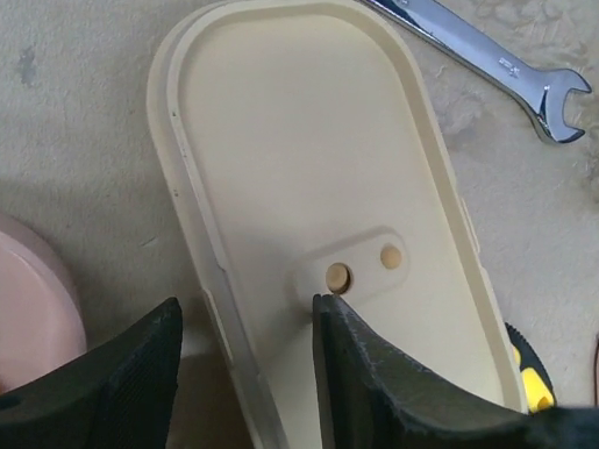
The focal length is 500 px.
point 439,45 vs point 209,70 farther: Point 439,45
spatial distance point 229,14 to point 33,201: 81 millimetres
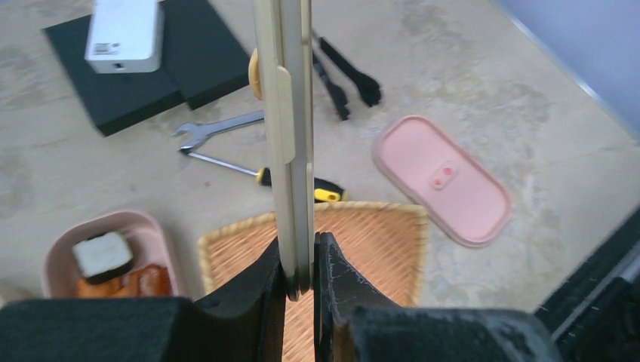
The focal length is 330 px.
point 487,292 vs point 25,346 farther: Point 487,292
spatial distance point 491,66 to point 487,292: 341 millimetres
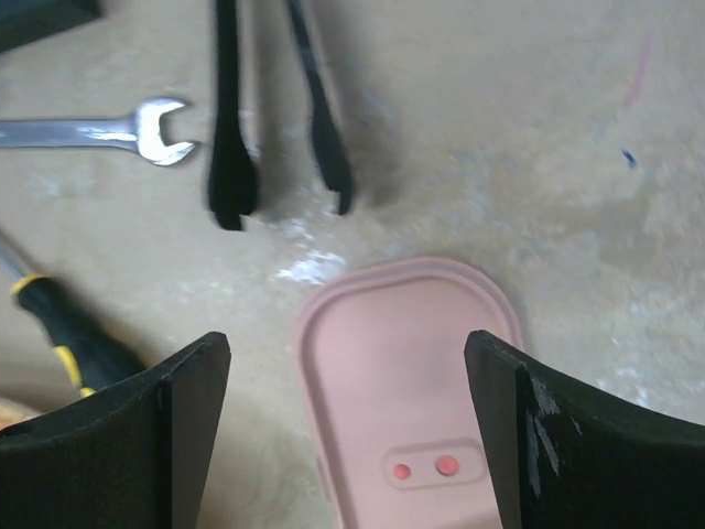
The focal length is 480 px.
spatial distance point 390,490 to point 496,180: 148 millimetres
